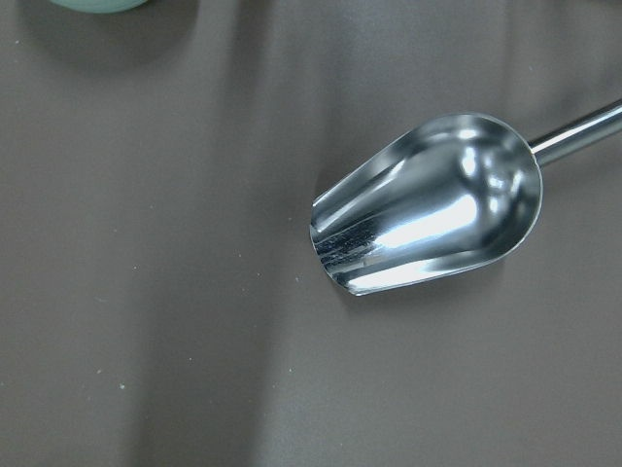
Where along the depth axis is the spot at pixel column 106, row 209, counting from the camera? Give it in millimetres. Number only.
322
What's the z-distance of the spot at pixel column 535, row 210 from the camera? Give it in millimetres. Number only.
278
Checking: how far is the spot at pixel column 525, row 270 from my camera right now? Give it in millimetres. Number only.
318
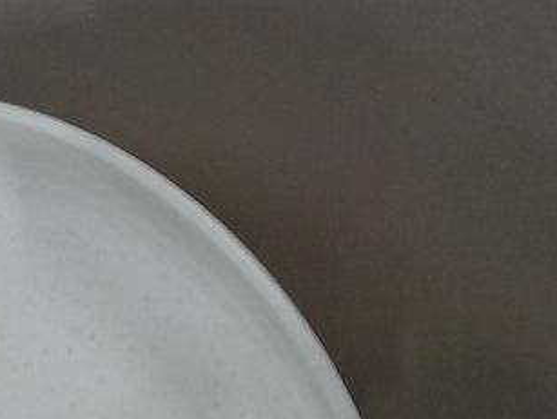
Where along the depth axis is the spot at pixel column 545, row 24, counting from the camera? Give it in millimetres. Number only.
160
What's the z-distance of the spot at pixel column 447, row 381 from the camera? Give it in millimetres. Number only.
182
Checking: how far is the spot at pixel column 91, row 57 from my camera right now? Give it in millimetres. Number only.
192
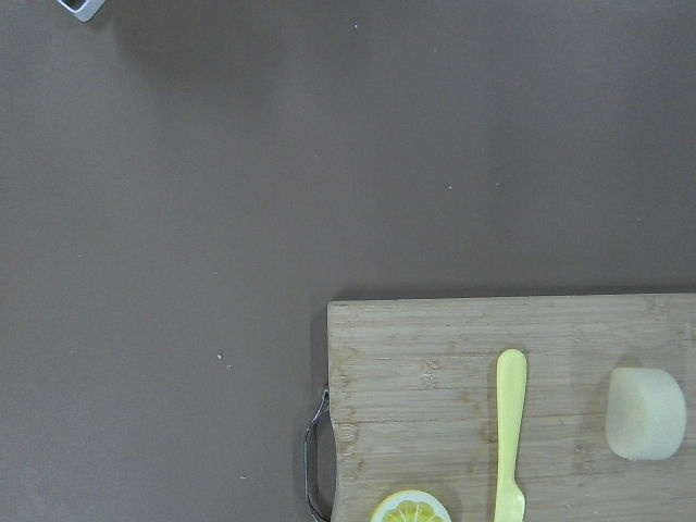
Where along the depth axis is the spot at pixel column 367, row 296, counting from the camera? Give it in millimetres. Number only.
372
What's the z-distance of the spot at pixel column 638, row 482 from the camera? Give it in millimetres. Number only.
374
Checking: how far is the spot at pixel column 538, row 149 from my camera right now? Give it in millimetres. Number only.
380
